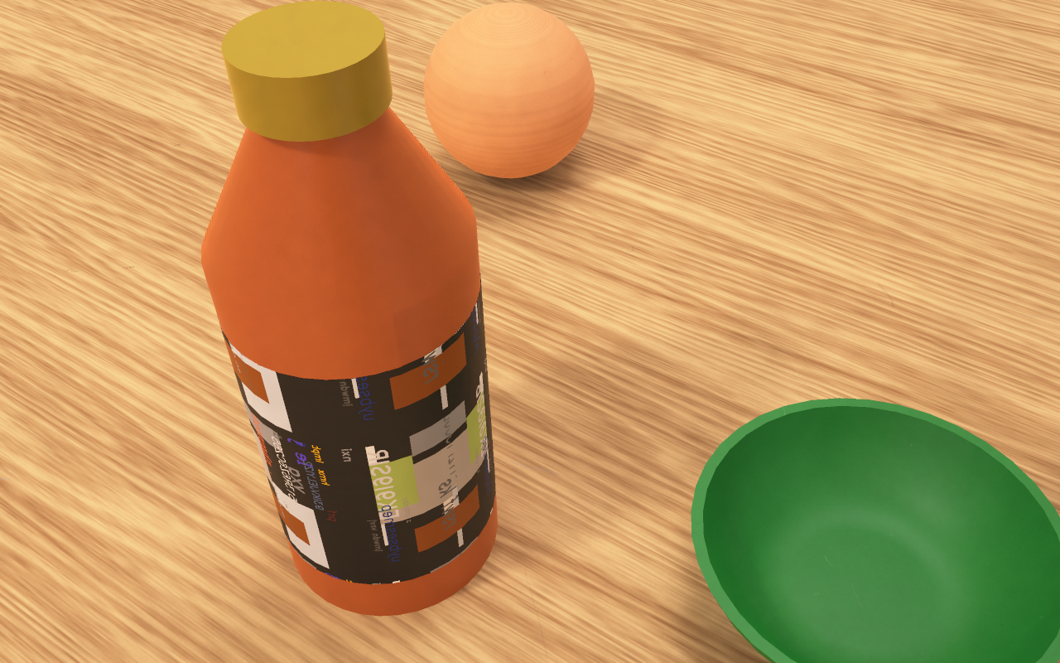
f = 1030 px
Prompt: Could you estimate how far the ball near 508,90 is from the camera (inches)?
Response: It's about 14.5 inches away.

Prompt: closer to camera: the bowl near 877,539 or the bottle near 353,316?
Response: The bottle is in front.

Prompt: Relative to the camera, is point 949,400 farther off than point 759,591?
Response: Yep.

Prompt: Tell me the distance from the viewpoint to point 1016,521. Answer in inches.
Response: I'd say 10.4 inches.

